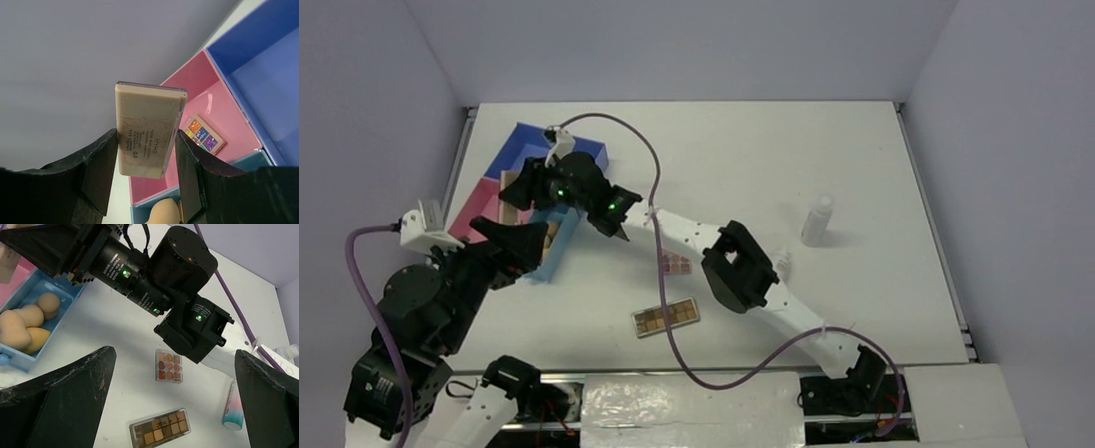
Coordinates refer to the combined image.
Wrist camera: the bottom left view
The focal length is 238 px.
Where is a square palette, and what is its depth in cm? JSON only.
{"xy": [168, 365], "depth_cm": 53.8}
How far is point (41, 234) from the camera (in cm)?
26.3
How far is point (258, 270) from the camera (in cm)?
97.4
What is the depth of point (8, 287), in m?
0.396
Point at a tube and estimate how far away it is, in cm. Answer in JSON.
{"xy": [233, 412], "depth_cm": 56.1}
